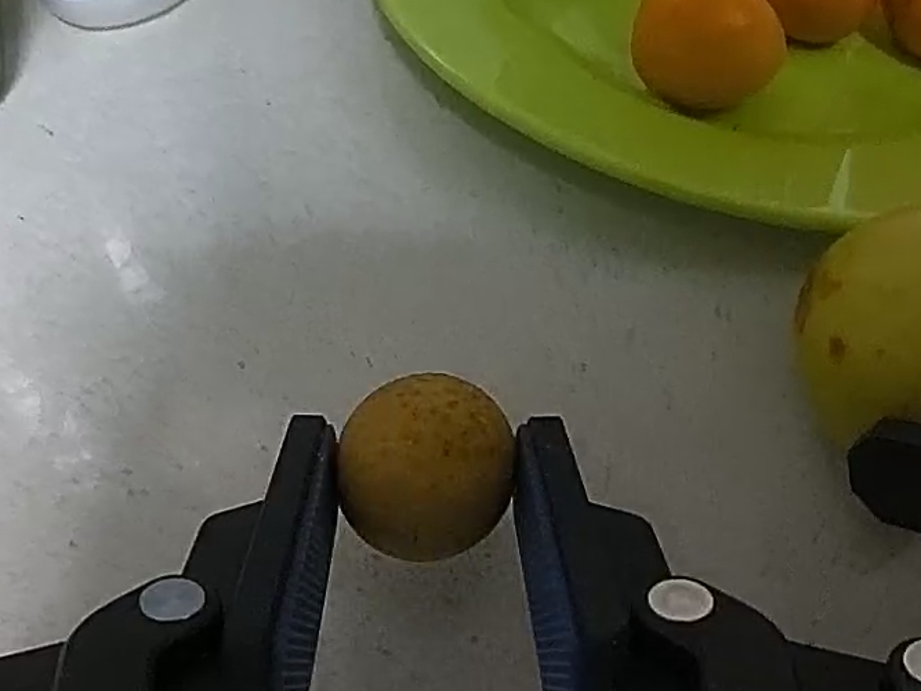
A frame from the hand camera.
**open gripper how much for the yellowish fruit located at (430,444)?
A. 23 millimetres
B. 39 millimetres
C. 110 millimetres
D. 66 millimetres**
A.

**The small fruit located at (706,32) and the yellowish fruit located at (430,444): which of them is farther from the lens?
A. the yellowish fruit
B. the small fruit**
B.

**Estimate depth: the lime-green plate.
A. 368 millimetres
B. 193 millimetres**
B.

